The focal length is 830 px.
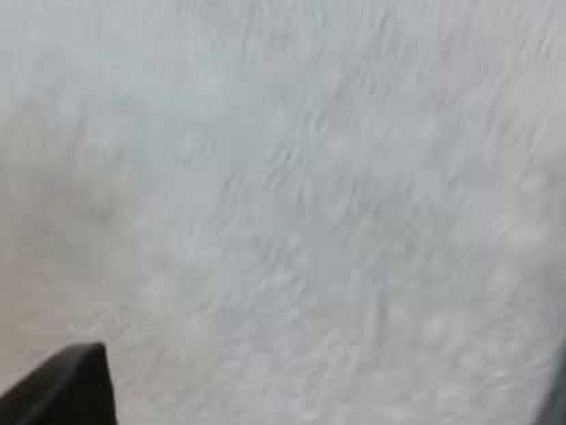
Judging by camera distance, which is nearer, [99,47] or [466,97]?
[466,97]

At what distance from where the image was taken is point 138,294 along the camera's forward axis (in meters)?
0.415

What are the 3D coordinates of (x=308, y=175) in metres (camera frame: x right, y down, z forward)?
(0.011, -0.016, 0.356)

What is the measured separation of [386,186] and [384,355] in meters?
0.067

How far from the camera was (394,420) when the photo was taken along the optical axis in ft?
1.040

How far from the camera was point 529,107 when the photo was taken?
29.4 cm

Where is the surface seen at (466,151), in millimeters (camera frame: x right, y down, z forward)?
(69, -23, 309)

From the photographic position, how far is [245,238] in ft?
1.230

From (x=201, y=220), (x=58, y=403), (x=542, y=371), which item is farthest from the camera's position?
(x=201, y=220)

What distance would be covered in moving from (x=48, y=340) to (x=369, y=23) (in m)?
0.245

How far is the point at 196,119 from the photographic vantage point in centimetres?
40.3

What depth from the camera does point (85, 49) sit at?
0.464 m

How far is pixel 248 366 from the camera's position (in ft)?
1.198

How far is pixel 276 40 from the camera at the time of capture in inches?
14.73

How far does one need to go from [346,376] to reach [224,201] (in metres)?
0.102

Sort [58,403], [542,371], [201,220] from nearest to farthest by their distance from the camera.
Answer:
[58,403], [542,371], [201,220]

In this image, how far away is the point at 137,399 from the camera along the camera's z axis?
406mm

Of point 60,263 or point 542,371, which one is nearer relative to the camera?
point 542,371

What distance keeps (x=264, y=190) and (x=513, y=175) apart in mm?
118

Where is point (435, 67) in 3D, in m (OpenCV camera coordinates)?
(0.059, -0.056, 0.320)

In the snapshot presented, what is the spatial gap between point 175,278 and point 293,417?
9.4 cm

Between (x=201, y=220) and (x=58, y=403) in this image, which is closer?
(x=58, y=403)

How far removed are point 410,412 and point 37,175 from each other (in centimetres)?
26.8
